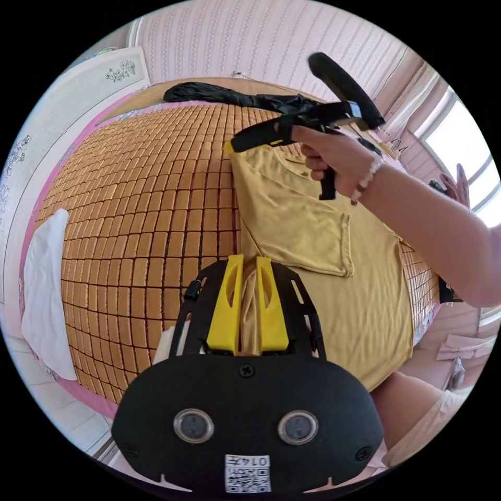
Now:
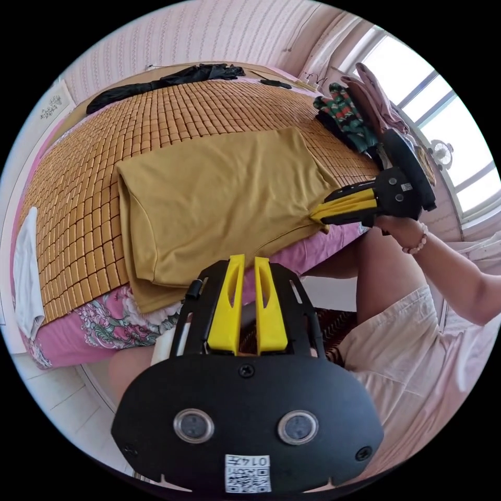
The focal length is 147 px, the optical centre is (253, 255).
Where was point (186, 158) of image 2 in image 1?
[326, 273]
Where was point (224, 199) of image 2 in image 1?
[349, 342]
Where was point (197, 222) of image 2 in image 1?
hidden
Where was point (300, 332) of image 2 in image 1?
on the gripper
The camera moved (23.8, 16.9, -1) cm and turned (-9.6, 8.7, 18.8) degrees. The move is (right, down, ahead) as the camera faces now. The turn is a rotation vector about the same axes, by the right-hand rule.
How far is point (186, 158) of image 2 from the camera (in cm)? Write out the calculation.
Same point in image 1: (326, 273)
Lens distortion: too large to triangulate
Depth by eye ≈ 26.8 cm
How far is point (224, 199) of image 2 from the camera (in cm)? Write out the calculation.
Same point in image 1: (349, 342)
Lens distortion: too large to triangulate
Depth by eye ≈ 26.9 cm
